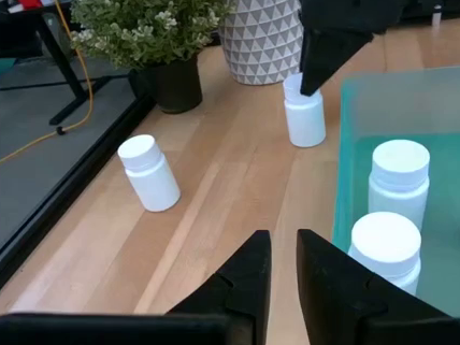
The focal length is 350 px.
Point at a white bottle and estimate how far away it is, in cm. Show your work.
Location: (147, 170)
Endpoints: (131, 137), (167, 208)
Size in pixels = sqrt((167 - 131)^2 + (208 - 137)^2) = 80 px
True size ≈ 7.8 cm
Distance from the camera = focal length * true size / size in pixels = 350 * 7.8 / 80 = 34.1 cm
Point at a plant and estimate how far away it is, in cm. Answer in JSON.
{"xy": [147, 26], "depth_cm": 38.3}
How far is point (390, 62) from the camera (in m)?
0.496
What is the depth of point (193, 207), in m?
0.351
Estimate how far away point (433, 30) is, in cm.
54.6
